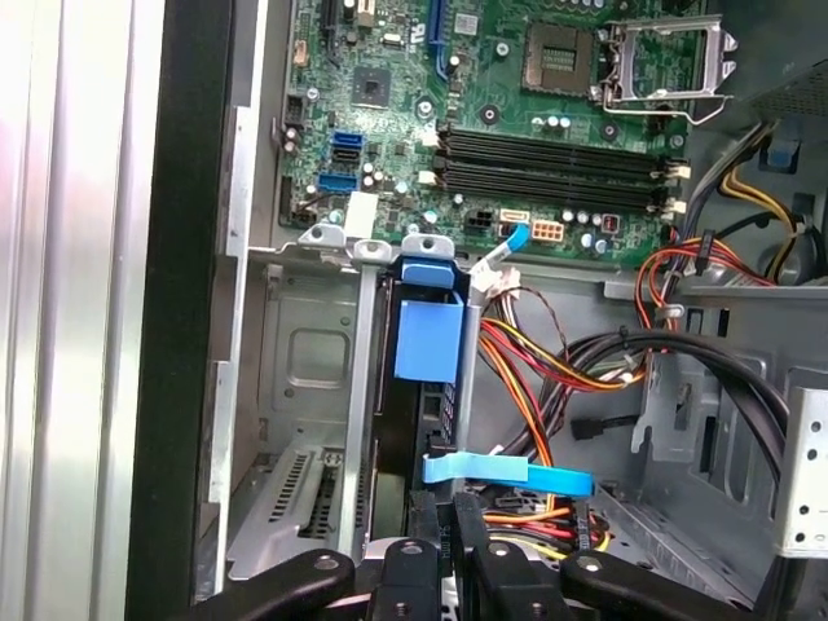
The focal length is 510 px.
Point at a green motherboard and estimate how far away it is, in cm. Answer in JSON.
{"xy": [449, 84], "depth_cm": 30.2}
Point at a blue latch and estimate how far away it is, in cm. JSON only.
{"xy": [507, 471], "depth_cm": 16.5}
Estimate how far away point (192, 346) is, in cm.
14.8
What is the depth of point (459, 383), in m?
0.179
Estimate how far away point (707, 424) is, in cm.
33.3
